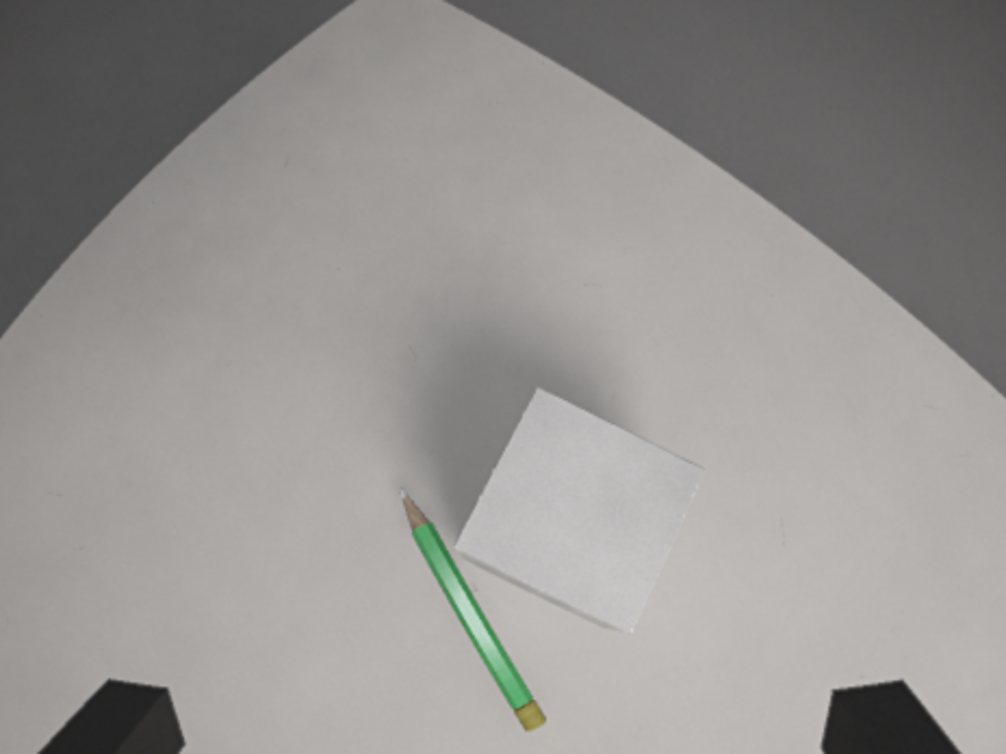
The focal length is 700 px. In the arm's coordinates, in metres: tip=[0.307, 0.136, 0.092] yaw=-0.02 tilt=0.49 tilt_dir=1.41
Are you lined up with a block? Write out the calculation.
Block: pixel (579, 512)
Where the gripper would land: (497, 658)
Error right in the image ≈ 0.025 m
Error up in the image ≈ 0.048 m
Image right, in the arm's axes = (cos(yaw), sin(yaw)) = (cos(-0.02), sin(-0.02)) = (1.000, -0.020)
Image up, in the arm's axes = (-sin(yaw), cos(yaw)) = (0.020, 1.000)
Move = error right × image right + error up × image up = 0.025 × (1.000, -0.020) + 0.048 × (0.020, 1.000) = (0.026, 0.048) m
New position = tip + move = (0.307, 0.136) + (0.026, 0.048) = (0.333, 0.184) m
Length of the move = √(0.026² + 0.048²) = 0.055 m
Lined up (within 0.02 m)? 0.055 ≥ 0.02, so no
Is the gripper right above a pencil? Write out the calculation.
Pencil: pixel (473, 618)
Where the gripper would land: (497, 658)
Error right in the image ≈ -0.008 m
Error up in the image ≈ 0.015 m
Image right, in the arm's axes = (cos(yaw), sin(yaw)) = (cos(-0.02), sin(-0.02)) = (1.000, -0.020)
Image up, in the arm's axes = (-sin(yaw), cos(yaw)) = (0.020, 1.000)
Move = error right × image right + error up × image up = -0.008 × (1.000, -0.020) + 0.015 × (0.020, 1.000) = (-0.008, 0.015) m
New position = tip + move = (0.307, 0.136) + (-0.008, 0.015) = (0.299, 0.151) m
Length of the move = √((-0.008)² + 0.015²) = 0.017 m
Lined up (within 0.02 m)? 0.017 < 0.02, so yes
